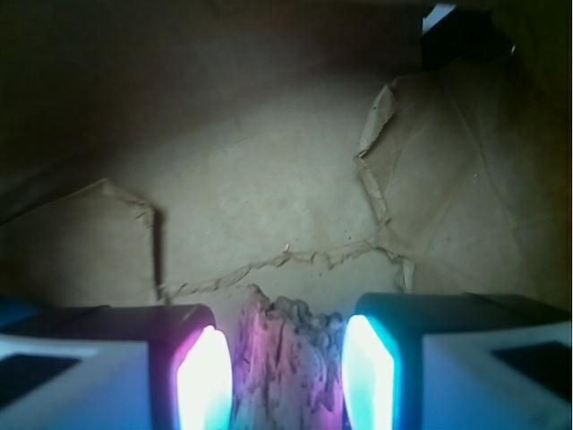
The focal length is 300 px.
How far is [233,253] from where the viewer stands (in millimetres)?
135

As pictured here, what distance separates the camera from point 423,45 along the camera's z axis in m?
0.122

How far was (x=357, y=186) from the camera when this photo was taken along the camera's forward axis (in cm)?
13.0

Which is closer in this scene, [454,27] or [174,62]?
[454,27]

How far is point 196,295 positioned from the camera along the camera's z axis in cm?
13.4

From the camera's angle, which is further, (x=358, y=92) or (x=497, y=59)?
(x=358, y=92)

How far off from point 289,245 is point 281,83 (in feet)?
0.248

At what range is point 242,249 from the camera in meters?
0.135

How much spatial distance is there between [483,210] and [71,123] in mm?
192

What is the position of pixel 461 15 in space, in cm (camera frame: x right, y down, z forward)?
(7.1, -7.7, 10.2)

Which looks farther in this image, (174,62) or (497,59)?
(174,62)

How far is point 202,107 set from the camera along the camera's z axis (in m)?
0.139

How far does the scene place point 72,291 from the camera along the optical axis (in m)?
0.142

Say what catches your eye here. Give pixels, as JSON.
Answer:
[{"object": "wood chip", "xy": [286, 362]}]

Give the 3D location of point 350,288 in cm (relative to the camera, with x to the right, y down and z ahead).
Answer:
(3.3, 2.9, 12.5)

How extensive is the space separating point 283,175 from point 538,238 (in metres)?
0.111

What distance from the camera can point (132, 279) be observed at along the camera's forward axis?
13.7 cm
